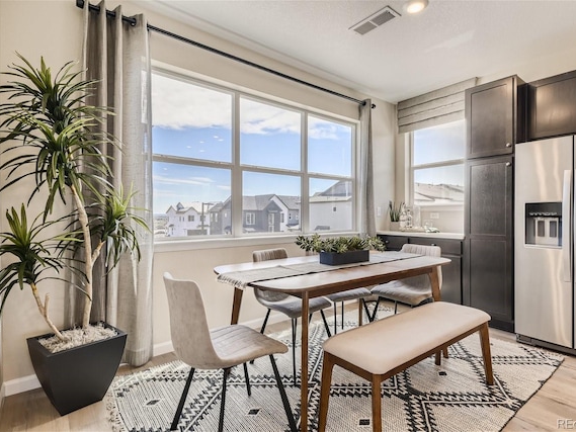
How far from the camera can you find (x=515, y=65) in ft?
11.5

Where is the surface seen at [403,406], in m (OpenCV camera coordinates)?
(0.68, 1.12, 1.95)

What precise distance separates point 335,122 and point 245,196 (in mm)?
1687

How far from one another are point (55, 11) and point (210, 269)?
2.15 m

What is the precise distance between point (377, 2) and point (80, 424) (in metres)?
3.32

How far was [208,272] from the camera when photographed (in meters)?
3.01

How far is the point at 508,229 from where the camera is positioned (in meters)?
3.14

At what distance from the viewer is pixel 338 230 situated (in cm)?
426

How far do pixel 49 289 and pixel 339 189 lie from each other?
10.3ft

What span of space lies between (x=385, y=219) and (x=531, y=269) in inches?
79.7

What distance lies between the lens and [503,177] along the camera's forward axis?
3.19 m

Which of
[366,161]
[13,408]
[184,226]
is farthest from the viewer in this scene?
[366,161]

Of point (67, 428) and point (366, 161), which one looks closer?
point (67, 428)

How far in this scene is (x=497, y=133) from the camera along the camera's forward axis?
325 cm

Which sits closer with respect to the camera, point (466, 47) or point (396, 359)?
point (396, 359)

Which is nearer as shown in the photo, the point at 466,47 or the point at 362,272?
the point at 362,272

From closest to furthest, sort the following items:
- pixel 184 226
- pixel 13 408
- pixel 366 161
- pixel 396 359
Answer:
pixel 396 359 < pixel 13 408 < pixel 184 226 < pixel 366 161

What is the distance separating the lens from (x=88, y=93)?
93.0 inches

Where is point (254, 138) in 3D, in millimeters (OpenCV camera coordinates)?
(-340, -801, 3465)

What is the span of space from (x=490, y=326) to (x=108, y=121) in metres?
3.84

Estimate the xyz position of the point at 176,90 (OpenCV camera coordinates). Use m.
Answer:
(-0.96, -1.09, 2.95)

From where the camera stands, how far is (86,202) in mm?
2378

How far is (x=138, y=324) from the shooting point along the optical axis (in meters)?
2.46
